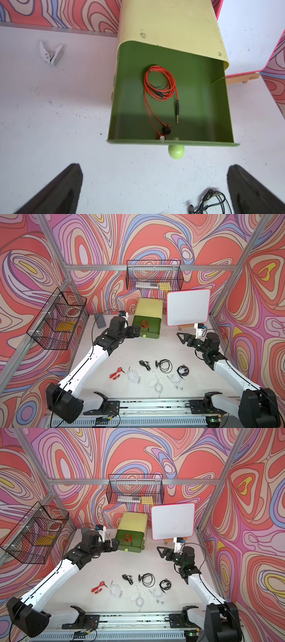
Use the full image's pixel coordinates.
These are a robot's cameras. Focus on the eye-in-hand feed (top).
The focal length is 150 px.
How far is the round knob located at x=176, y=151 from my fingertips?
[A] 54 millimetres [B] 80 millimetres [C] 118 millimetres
[C]
